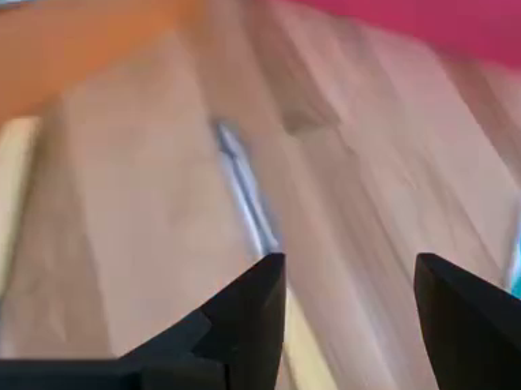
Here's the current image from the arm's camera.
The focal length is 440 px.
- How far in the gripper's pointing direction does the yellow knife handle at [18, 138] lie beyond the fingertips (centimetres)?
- 16.0 centimetres
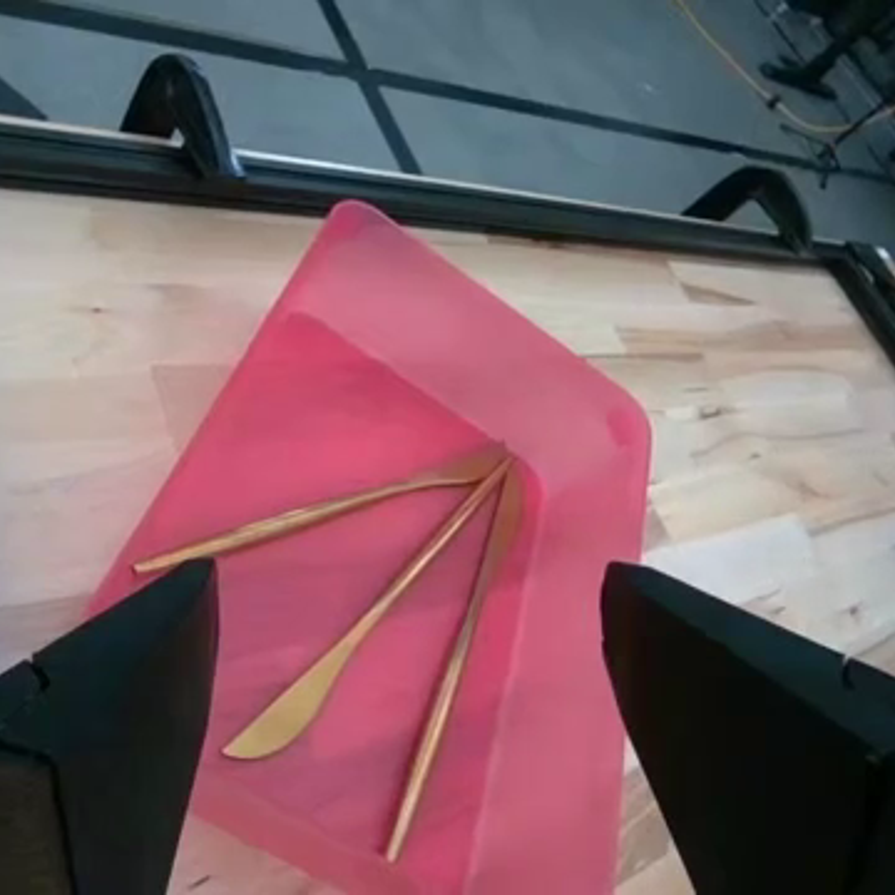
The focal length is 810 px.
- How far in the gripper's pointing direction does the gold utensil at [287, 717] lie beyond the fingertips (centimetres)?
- 14.4 centimetres
